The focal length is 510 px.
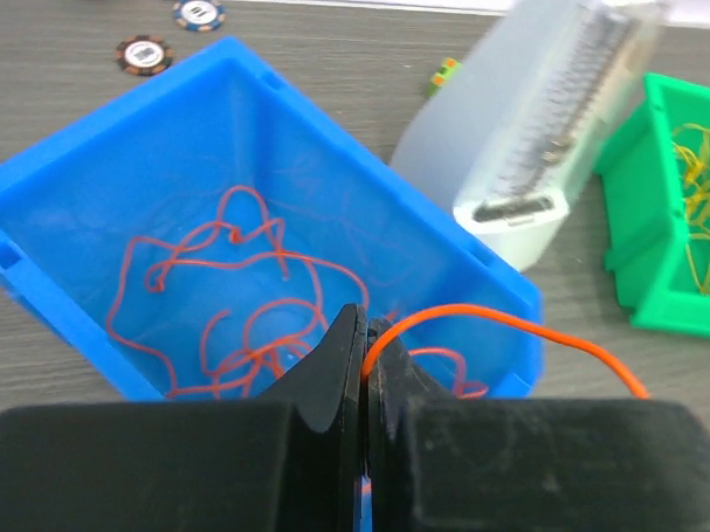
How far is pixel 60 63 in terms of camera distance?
0.375 m

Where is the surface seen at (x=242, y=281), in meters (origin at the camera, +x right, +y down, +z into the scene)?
(-0.070, 0.010, 0.321)

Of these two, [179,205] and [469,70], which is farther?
[179,205]

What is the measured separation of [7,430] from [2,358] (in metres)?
0.304

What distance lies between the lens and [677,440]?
3.2 cm

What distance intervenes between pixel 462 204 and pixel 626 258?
0.485 ft

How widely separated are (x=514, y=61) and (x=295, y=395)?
206 millimetres

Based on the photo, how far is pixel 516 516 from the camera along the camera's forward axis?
0.030 meters

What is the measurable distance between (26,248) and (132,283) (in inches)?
2.84

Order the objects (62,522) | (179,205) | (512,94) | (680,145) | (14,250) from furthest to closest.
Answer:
(680,145) → (179,205) → (512,94) → (14,250) → (62,522)

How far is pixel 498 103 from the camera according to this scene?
0.245 meters

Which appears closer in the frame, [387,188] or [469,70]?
[387,188]

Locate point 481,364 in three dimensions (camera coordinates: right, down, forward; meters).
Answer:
(0.071, 0.055, 0.281)

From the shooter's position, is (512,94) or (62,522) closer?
(62,522)

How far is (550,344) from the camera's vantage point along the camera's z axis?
1.115 ft

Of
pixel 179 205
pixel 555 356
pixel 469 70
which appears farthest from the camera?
pixel 555 356

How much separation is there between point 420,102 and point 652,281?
8.84 inches

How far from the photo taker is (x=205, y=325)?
30.5 cm

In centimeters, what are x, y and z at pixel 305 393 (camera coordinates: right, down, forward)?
(-0.8, 2.2, 8.6)

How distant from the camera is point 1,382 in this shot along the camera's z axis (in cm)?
27.9

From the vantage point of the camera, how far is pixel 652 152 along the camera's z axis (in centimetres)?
34.1

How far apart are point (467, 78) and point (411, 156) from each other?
76 mm

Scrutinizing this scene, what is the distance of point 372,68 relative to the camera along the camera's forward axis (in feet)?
1.396
